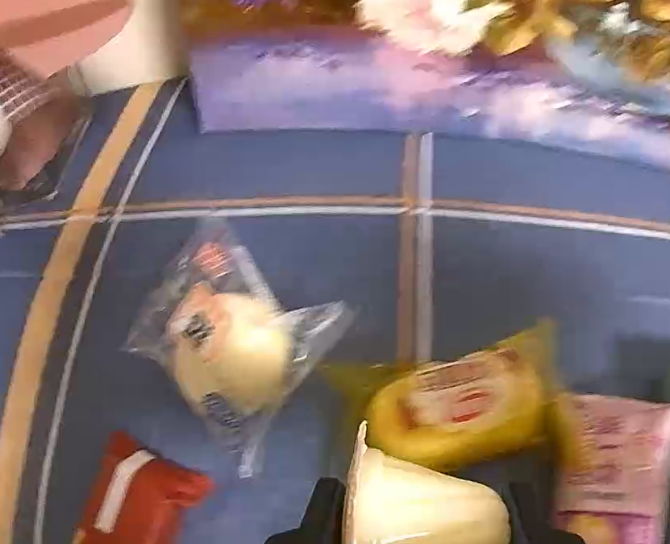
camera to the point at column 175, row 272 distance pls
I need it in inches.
Close to 9.2 in.
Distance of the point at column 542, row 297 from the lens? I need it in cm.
Around 25.4 cm.
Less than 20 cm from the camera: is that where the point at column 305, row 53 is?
No
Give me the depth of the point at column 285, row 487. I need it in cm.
Around 21.1 cm.
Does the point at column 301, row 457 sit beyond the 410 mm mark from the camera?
No
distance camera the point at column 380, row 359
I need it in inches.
It's 9.5 in away.
